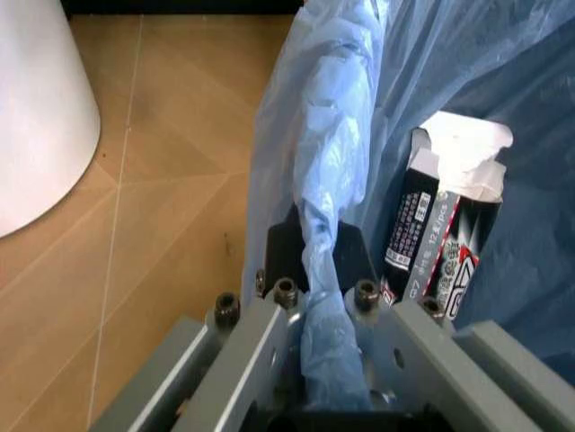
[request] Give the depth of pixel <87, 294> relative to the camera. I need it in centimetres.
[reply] 45 centimetres
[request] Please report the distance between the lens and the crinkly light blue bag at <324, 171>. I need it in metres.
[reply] 0.10 metres
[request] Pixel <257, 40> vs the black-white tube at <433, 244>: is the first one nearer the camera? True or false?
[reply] False
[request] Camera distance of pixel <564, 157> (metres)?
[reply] 0.18 metres
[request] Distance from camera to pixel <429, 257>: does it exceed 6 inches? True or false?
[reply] True
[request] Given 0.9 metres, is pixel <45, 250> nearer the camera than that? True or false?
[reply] True
